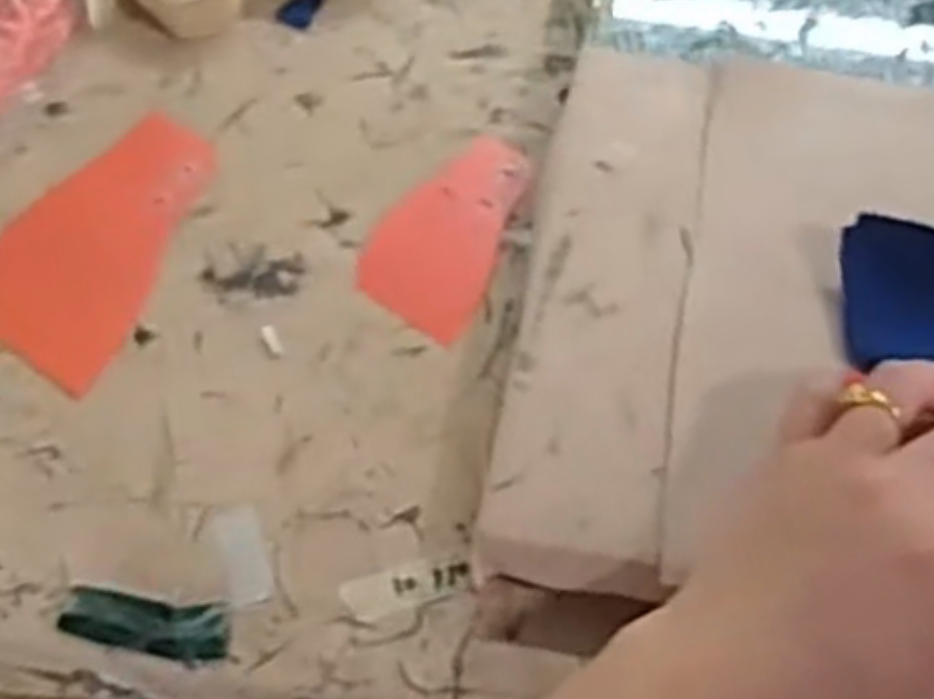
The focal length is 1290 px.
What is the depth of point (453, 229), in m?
0.505
